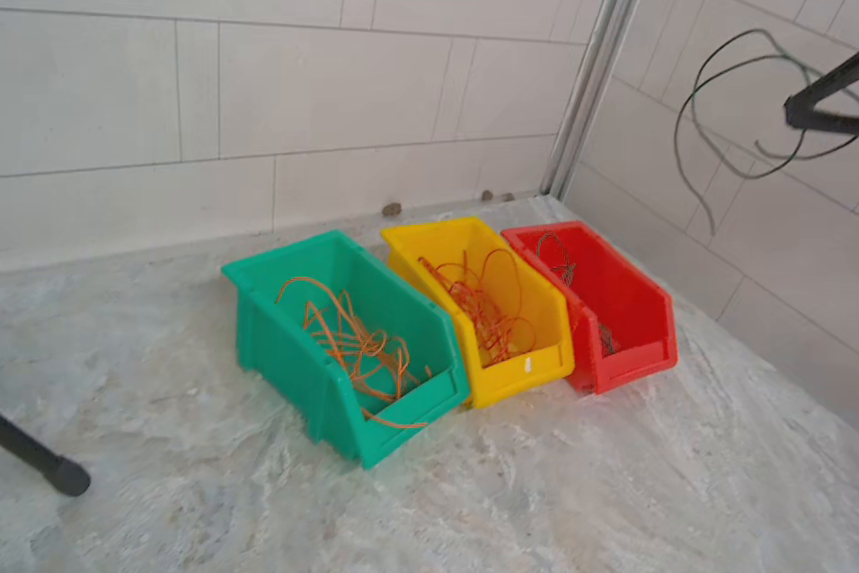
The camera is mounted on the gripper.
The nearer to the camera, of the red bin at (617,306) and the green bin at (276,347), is the green bin.
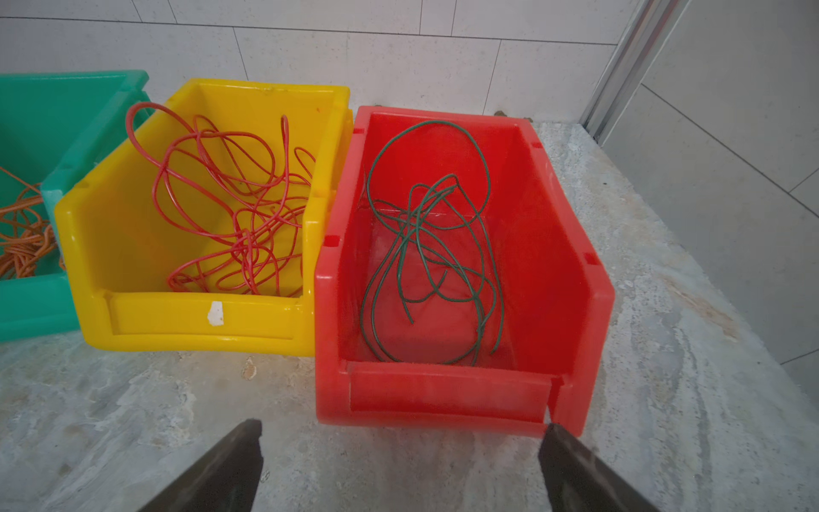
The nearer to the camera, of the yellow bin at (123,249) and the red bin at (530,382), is the red bin.
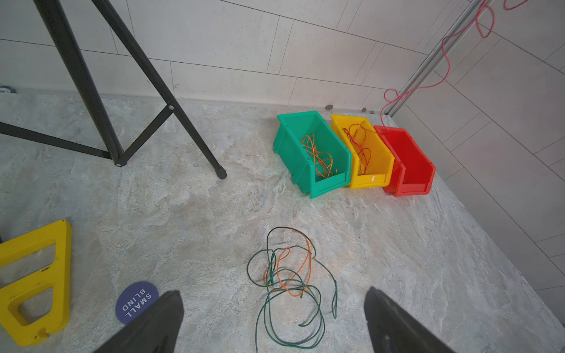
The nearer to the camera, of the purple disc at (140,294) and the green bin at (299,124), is the purple disc.
